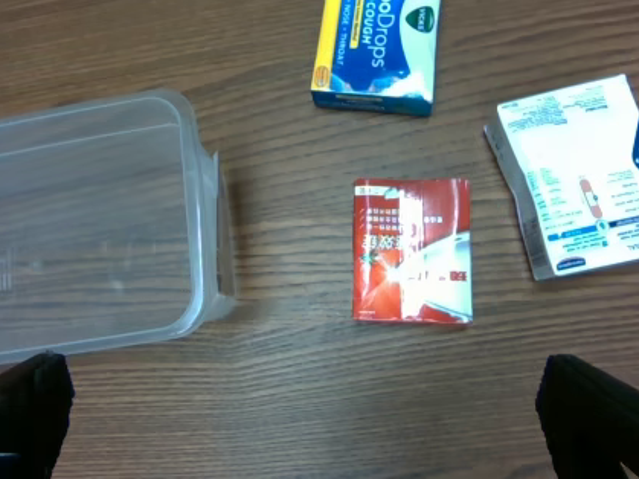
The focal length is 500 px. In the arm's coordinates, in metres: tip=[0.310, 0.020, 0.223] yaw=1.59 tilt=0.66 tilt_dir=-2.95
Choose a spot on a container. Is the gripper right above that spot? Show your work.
Container: at (22, 235)
Where the gripper would land: (344, 334)
Error right in the picture ≈ -0.242 m
Error up in the picture ≈ 0.068 m
Picture right, in the arm's axes = (cos(yaw), sin(yaw)) = (cos(1.59), sin(1.59)) = (-0.019, 1.000)
Picture up, in the arm's axes = (-sin(yaw), cos(yaw)) = (-1.000, -0.019)
Move = error right · picture right + error up · picture up = -0.242 · (-0.019, 1.000) + 0.068 · (-1.000, -0.019) = (-0.063, -0.243) m
Goal = tip + move = (0.310, 0.020) + (-0.063, -0.243) = (0.247, -0.223) m
Distance to move = √((-0.063)² + (-0.243)²) = 0.251 m
Lined up (within 0.02 m)? 0.251 ≥ 0.02, so no
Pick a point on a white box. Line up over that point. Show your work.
White box: at (601, 218)
Where the gripper would land: (344, 334)
Error right in the picture ≈ 0.147 m
Error up in the picture ≈ 0.066 m
Picture right, in the arm's axes = (cos(yaw), sin(yaw)) = (cos(1.59), sin(1.59)) = (-0.019, 1.000)
Picture up, in the arm's axes = (-sin(yaw), cos(yaw)) = (-1.000, -0.019)
Move = error right · picture right + error up · picture up = 0.147 · (-0.019, 1.000) + 0.066 · (-1.000, -0.019) = (-0.069, 0.146) m
Goal = tip + move = (0.310, 0.020) + (-0.069, 0.146) = (0.241, 0.166) m
Distance to move = √((-0.069)² + 0.146²) = 0.161 m
Lined up already (within 0.02 m)? 0.161 ≥ 0.02, so no
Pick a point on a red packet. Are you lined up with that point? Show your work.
Red packet: at (412, 212)
Where the gripper would land: (344, 334)
Error right in the picture ≈ 0.043 m
Error up in the picture ≈ 0.073 m
Picture right, in the arm's axes = (cos(yaw), sin(yaw)) = (cos(1.59), sin(1.59)) = (-0.019, 1.000)
Picture up, in the arm's axes = (-sin(yaw), cos(yaw)) = (-1.000, -0.019)
Move = error right · picture right + error up · picture up = 0.043 · (-0.019, 1.000) + 0.073 · (-1.000, -0.019) = (-0.074, 0.042) m
Goal = tip + move = (0.310, 0.020) + (-0.074, 0.042) = (0.236, 0.062) m
Distance to move = √((-0.074)² + 0.042²) = 0.085 m
Lined up (within 0.02 m)? 0.085 ≥ 0.02, so no
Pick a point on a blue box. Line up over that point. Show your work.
Blue box: at (378, 35)
Where the gripper would land: (344, 334)
Error right in the picture ≈ 0.027 m
Error up in the picture ≈ 0.196 m
Picture right, in the arm's axes = (cos(yaw), sin(yaw)) = (cos(1.59), sin(1.59)) = (-0.019, 1.000)
Picture up, in the arm's axes = (-sin(yaw), cos(yaw)) = (-1.000, -0.019)
Move = error right · picture right + error up · picture up = 0.027 · (-0.019, 1.000) + 0.196 · (-1.000, -0.019) = (-0.197, 0.023) m
Goal = tip + move = (0.310, 0.020) + (-0.197, 0.023) = (0.113, 0.043) m
Distance to move = √((-0.197)² + 0.023²) = 0.198 m
Lined up already (within 0.02 m)? 0.198 ≥ 0.02, so no
